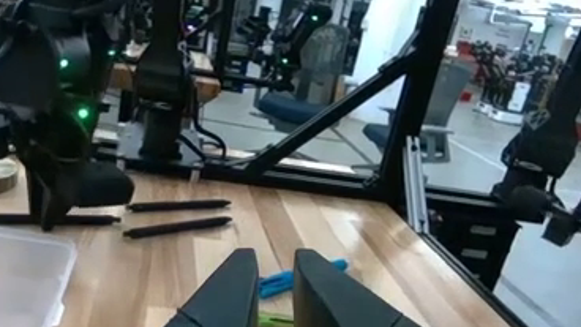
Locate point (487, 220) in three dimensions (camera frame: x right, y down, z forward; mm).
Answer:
(320, 95, 875)

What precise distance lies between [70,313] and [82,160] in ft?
0.445

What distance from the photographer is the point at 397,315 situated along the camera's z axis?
76mm

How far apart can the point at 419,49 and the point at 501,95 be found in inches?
184.57

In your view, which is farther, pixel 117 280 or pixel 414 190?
pixel 414 190

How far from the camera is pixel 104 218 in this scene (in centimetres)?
54.1

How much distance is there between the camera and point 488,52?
5.034 meters

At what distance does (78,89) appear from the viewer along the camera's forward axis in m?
0.412

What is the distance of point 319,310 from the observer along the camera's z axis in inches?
3.25

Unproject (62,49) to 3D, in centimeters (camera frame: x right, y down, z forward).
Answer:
(-17.2, -8.6, 37.1)

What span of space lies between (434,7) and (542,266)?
2.909 metres

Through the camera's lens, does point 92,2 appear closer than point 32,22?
No

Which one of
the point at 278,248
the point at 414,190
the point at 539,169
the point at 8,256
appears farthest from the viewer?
the point at 539,169

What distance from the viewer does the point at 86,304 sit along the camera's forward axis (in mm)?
399

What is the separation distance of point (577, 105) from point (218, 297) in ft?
2.853

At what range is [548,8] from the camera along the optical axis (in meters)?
4.874

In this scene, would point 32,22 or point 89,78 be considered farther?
point 89,78

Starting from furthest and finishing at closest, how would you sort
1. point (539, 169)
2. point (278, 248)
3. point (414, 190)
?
point (539, 169) > point (414, 190) > point (278, 248)

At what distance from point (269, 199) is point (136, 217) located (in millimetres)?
211

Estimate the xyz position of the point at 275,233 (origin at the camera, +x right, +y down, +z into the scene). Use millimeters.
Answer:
(-20, 85, 623)

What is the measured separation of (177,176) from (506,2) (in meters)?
4.942

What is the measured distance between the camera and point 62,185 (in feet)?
1.408

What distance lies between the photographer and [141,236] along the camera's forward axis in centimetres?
53.2
